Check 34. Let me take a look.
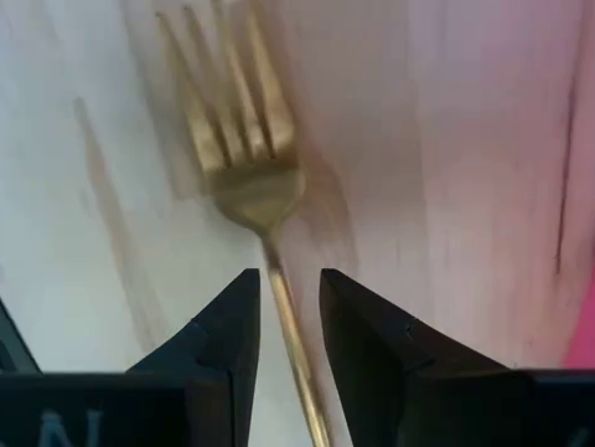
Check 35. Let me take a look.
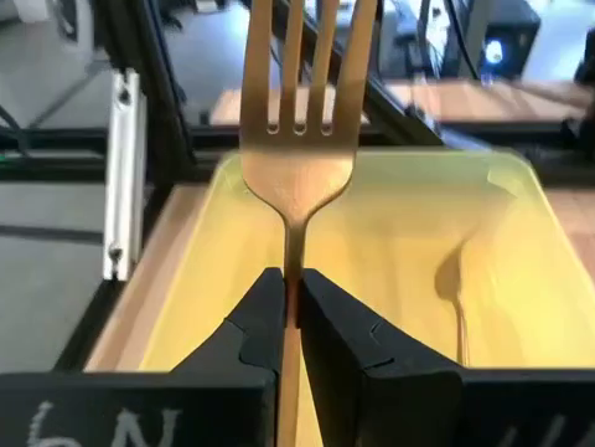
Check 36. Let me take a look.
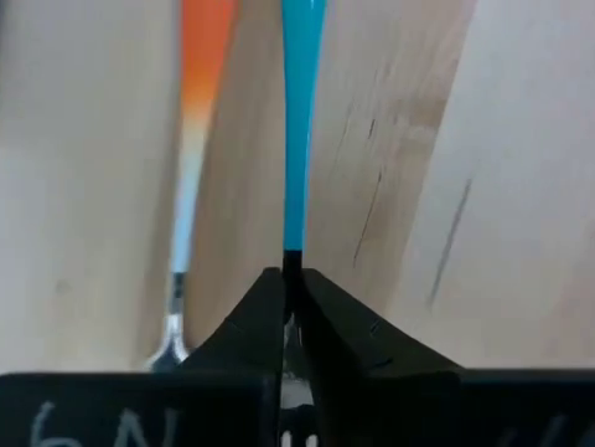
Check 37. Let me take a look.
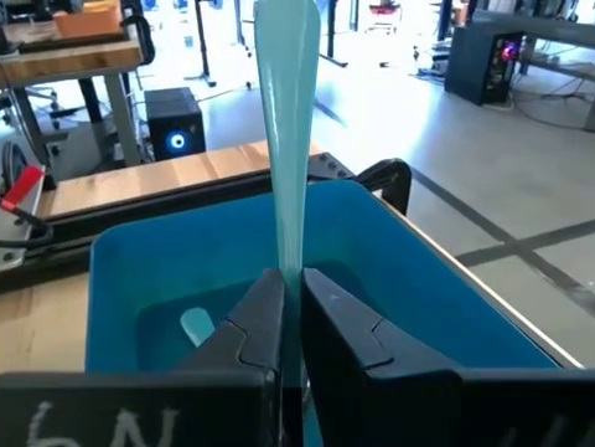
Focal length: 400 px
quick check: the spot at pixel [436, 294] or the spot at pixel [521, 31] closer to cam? When the spot at pixel [436, 294] and the spot at pixel [521, 31] are compared by distance to the camera, the closer is the spot at pixel [436, 294].
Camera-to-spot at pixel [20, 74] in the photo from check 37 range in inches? Judging by eye, the spot at pixel [20, 74] in the photo from check 37 is 42.1 inches from the camera.
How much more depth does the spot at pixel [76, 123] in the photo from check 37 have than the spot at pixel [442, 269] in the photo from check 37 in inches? Relative to the camera, the spot at pixel [76, 123] in the photo from check 37 is deeper than the spot at pixel [442, 269] in the photo from check 37 by 96.0 inches.
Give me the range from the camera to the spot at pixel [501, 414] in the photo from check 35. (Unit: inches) The camera depth at the spot at pixel [501, 414] in the photo from check 35 is 1.4 inches.
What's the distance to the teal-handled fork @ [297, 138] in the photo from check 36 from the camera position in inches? Measured from the camera, the teal-handled fork @ [297, 138] in the photo from check 36 is 3.9 inches away.
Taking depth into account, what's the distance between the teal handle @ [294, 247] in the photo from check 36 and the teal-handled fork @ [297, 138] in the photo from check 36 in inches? The distance separating the teal handle @ [294, 247] in the photo from check 36 and the teal-handled fork @ [297, 138] in the photo from check 36 is roughly 1.1 inches.
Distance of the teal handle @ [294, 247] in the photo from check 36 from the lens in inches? The estimated depth of the teal handle @ [294, 247] in the photo from check 36 from the camera is 4.1 inches.
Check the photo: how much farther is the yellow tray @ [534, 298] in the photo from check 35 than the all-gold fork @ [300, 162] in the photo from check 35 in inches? Relative to the all-gold fork @ [300, 162] in the photo from check 35, the yellow tray @ [534, 298] in the photo from check 35 is further back by 4.9 inches.
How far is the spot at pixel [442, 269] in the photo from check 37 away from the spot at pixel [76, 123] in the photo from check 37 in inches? As the crow flies, the spot at pixel [442, 269] in the photo from check 37 to the spot at pixel [76, 123] in the photo from check 37 is 118.6 inches.
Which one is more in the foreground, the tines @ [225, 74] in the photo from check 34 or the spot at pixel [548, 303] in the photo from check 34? The tines @ [225, 74] in the photo from check 34 and the spot at pixel [548, 303] in the photo from check 34 differ in depth, and the closer of them is the tines @ [225, 74] in the photo from check 34.
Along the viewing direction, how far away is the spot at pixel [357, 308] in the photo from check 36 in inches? The range from the camera to the spot at pixel [357, 308] in the photo from check 36 is 3.2 inches.
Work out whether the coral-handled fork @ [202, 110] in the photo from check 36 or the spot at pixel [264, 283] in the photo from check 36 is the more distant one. Ranking the coral-handled fork @ [202, 110] in the photo from check 36 and the spot at pixel [264, 283] in the photo from check 36 by depth, the farther comes out as the coral-handled fork @ [202, 110] in the photo from check 36.
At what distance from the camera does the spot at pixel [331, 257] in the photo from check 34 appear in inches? The spot at pixel [331, 257] in the photo from check 34 is at a depth of 5.0 inches.
